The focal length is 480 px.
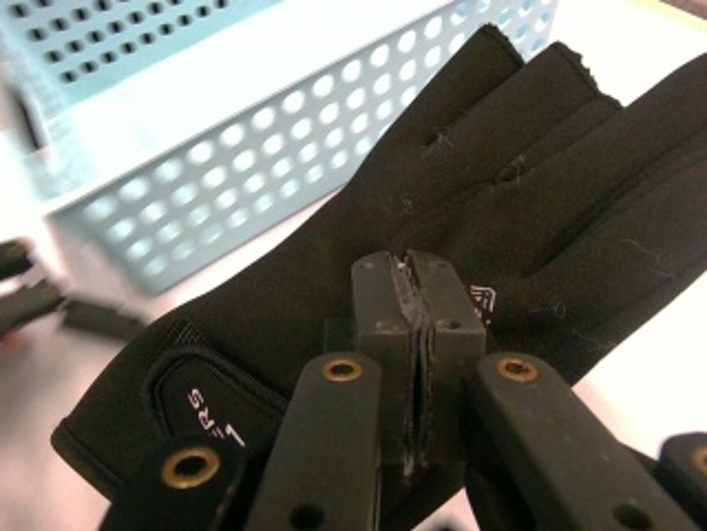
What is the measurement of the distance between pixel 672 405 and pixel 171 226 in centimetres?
22.1

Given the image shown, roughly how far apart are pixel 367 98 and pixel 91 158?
0.640 ft

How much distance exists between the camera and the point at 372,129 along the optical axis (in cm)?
24.2

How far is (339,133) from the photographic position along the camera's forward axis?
23.2 cm

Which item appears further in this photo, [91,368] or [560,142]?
[91,368]

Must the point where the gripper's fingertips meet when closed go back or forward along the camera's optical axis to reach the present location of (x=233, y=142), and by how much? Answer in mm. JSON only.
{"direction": "forward", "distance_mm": 90}

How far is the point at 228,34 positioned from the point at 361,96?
0.193 metres

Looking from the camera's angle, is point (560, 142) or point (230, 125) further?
point (230, 125)

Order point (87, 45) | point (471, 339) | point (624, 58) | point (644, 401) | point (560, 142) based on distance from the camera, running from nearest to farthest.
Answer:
point (471, 339) < point (560, 142) < point (644, 401) < point (624, 58) < point (87, 45)

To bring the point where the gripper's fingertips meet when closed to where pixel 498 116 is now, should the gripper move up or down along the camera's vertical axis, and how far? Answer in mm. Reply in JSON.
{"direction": "up", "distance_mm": 51}

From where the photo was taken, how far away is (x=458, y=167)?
0.146 metres

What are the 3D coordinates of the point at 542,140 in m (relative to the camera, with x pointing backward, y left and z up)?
(-0.140, -0.055, 0.037)

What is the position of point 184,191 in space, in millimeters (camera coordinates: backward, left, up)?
(-207, 73, 32)

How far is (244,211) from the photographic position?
0.772 ft

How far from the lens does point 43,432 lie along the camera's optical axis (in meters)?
0.218

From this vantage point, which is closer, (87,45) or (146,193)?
(146,193)

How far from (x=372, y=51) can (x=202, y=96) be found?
16.6 cm

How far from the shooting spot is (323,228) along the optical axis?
0.502ft

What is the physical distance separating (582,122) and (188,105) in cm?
26.8

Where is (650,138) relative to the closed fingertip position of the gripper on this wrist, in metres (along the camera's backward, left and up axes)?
(-0.014, -0.069, 0.040)

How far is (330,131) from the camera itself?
8.96 inches

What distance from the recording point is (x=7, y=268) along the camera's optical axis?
0.649 feet

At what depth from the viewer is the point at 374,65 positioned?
213 millimetres

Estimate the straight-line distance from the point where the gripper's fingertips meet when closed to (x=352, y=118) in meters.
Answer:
0.140

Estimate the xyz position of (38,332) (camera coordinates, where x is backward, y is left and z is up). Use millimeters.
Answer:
(-246, 161, -35)

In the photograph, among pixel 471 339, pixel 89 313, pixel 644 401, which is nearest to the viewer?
pixel 471 339

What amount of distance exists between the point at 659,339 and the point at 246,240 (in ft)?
0.647
